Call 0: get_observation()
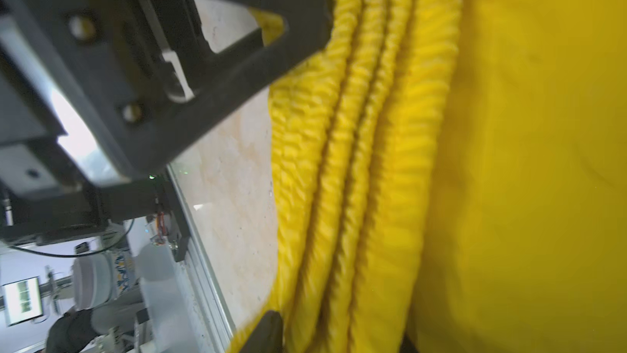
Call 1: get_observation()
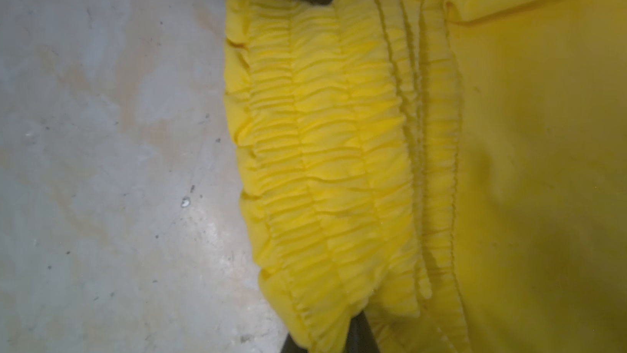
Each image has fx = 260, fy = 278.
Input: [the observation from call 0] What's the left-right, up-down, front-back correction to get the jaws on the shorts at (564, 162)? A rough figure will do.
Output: Right by 0.05 meters, then up by 0.06 meters, then back by 0.01 meters
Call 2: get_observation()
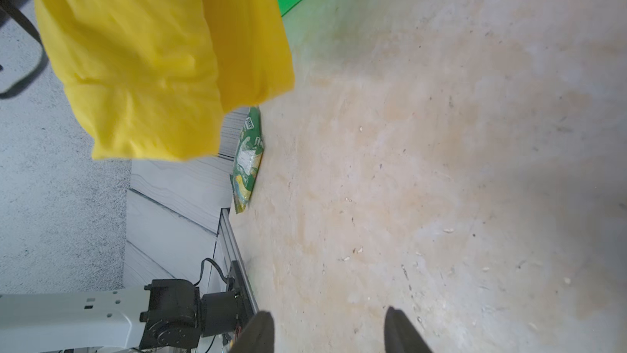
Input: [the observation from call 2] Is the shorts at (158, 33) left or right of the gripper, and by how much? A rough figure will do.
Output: Left by 0.09 meters
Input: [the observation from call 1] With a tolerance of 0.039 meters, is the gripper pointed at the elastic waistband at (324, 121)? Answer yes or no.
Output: No
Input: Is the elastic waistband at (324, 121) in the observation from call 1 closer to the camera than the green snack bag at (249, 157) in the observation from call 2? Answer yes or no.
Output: Yes
